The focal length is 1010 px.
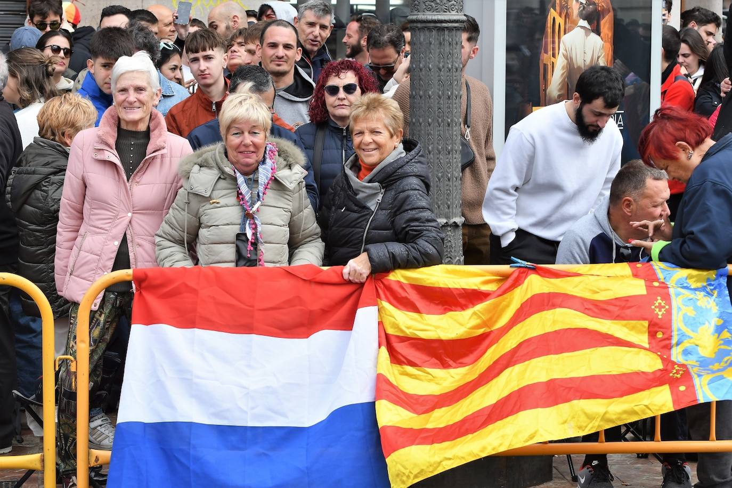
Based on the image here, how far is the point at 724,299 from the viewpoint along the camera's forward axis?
5008 mm

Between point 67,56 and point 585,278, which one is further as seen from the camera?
point 67,56

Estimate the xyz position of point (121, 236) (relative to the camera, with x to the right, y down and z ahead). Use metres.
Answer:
(-1.28, -0.04, 5.28)

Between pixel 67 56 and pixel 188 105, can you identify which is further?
pixel 67 56

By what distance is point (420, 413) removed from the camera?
4.69 meters

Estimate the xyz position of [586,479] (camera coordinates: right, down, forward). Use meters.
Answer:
(1.19, 1.27, 5.44)

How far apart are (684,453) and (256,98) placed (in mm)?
2904

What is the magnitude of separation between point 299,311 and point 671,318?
1.82 metres

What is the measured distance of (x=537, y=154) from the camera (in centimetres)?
618

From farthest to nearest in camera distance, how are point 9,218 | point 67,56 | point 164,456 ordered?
point 67,56 > point 9,218 > point 164,456

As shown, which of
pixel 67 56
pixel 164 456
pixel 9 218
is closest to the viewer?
pixel 164 456

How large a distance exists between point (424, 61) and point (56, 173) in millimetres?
2448

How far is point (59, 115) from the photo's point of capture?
615 cm

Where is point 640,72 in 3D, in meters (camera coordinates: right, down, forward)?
(2.35, -1.46, 8.62)

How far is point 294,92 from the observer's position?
7234 mm

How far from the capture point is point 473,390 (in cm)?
475

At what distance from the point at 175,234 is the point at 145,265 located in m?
0.30

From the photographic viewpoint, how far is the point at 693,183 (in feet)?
16.1

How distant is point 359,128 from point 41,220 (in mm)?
2082

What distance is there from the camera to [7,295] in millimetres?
6293

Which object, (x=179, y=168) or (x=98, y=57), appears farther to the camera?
(x=98, y=57)

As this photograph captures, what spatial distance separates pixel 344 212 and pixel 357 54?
4872 mm

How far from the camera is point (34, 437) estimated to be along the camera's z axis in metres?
6.62
